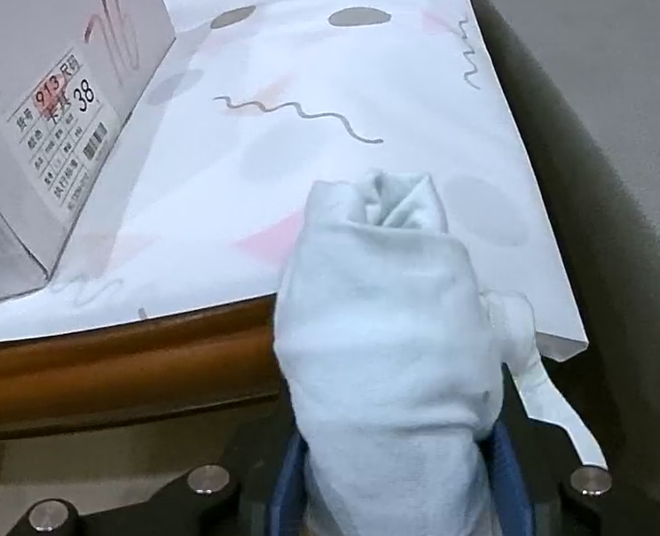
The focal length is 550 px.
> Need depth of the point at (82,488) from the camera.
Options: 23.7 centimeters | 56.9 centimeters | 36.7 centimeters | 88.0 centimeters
36.7 centimeters
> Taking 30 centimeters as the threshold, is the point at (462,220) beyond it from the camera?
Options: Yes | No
No
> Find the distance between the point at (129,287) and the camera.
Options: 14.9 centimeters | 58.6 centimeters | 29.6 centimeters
14.9 centimeters
